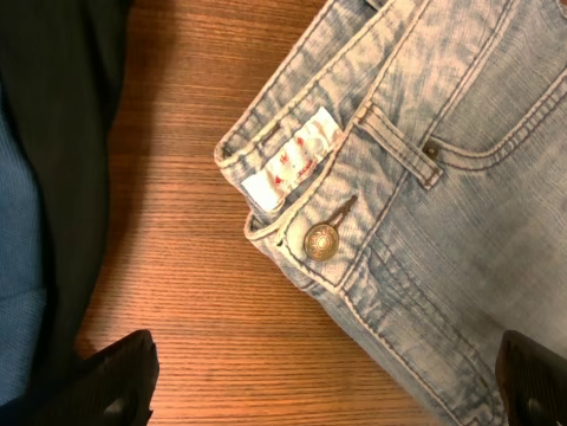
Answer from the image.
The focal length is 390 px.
Operator: Give me the depth of the brass button at [323, 238].
Robot: About 18.2 cm.
Operator: Should the TCP slide left or right to align with the black garment at [52, 42]?
Robot: Left.
Operator: Is the brass button at [323, 238] on the gripper's line, within 0.8 cm?
Robot: No.
